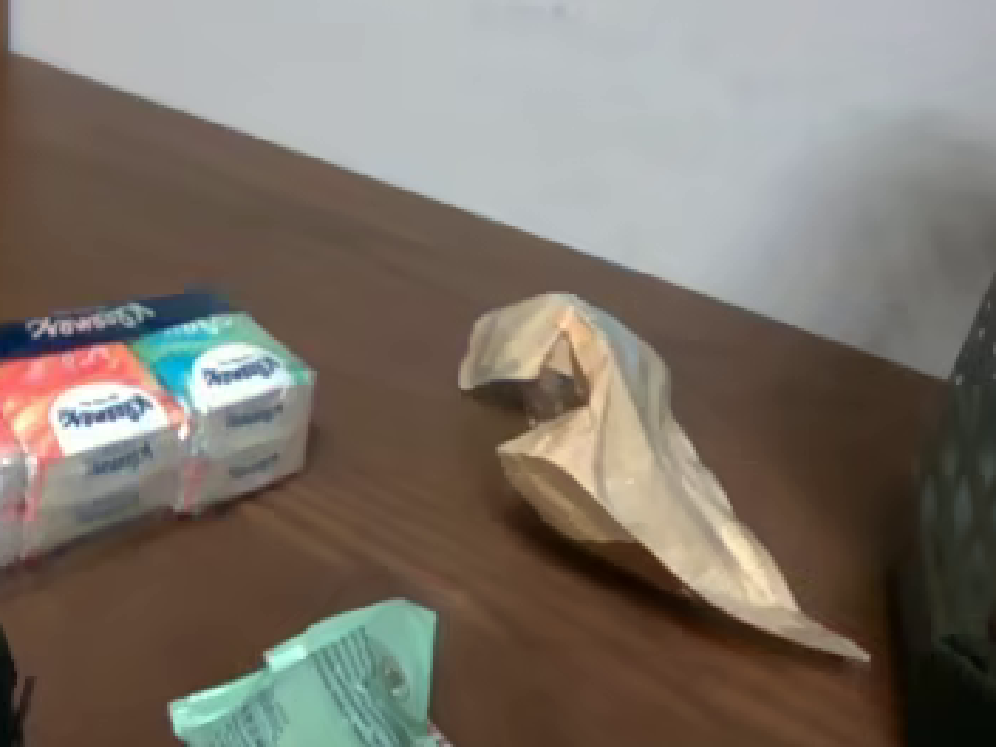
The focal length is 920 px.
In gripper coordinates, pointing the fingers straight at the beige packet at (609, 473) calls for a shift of 0.055 m to the right and 0.119 m down.
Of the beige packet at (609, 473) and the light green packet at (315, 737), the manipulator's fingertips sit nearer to the light green packet.
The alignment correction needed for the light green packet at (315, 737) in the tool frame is 0.037 m to the left and 0.120 m down.
